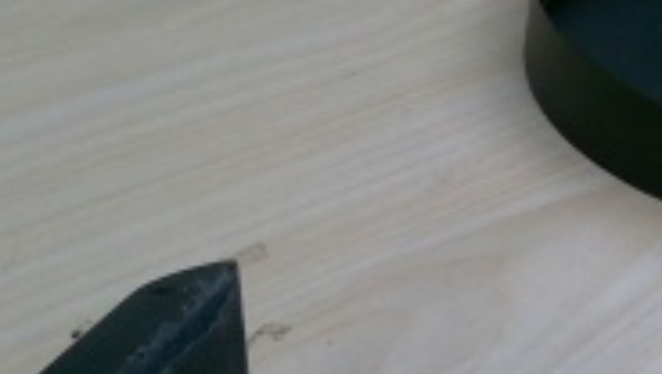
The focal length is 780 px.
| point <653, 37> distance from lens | 27 cm |
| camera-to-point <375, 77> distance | 27 cm |
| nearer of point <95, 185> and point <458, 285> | point <458, 285> |
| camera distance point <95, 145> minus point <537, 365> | 7 cm |
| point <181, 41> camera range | 29 cm |
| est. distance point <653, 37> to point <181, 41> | 16 cm |
